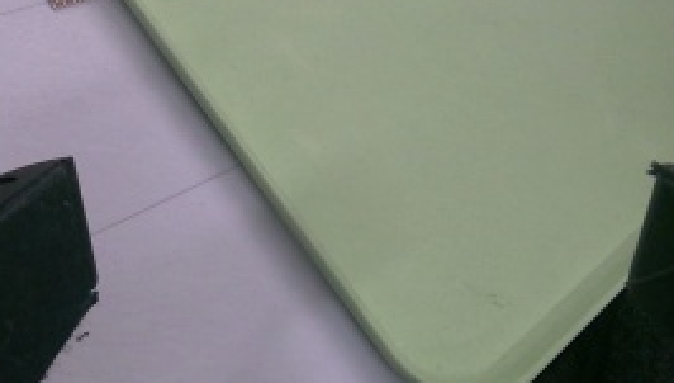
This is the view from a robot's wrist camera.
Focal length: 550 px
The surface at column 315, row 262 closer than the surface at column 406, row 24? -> Yes.
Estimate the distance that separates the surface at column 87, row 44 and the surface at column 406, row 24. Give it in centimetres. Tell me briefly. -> Roughly 13.5 centimetres.
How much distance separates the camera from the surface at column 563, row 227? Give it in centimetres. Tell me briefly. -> About 22.7 centimetres.
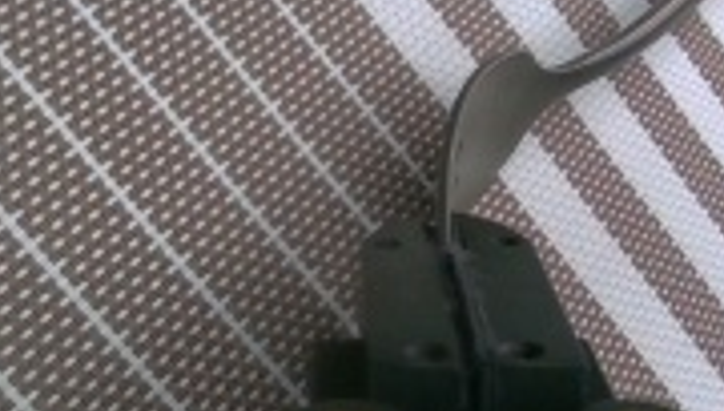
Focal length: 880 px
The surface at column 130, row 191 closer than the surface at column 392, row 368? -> No.
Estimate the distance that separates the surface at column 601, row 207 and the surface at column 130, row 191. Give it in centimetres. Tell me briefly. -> Roughly 7.9 centimetres.
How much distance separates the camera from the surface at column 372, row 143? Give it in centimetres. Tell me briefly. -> About 12.8 centimetres.
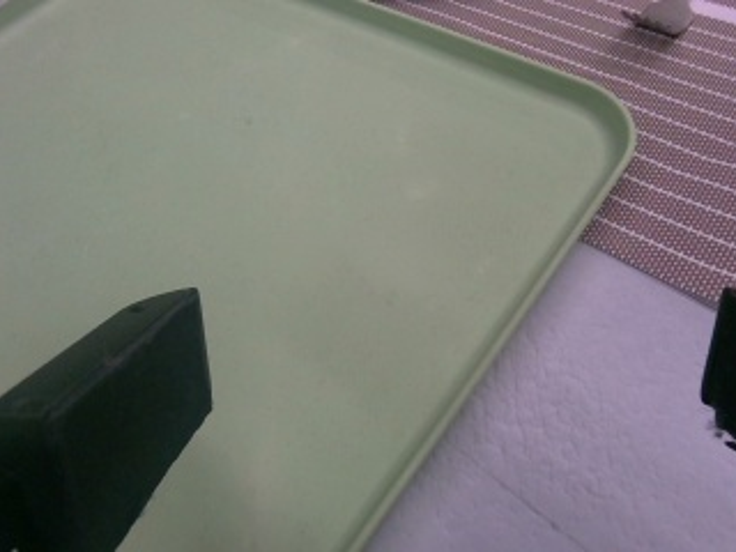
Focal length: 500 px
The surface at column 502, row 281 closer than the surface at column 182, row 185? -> Yes.
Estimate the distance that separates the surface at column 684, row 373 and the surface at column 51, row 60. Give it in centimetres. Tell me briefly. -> Roughly 36.9 centimetres.
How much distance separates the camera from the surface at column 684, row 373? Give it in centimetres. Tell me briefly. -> About 15.8 centimetres.
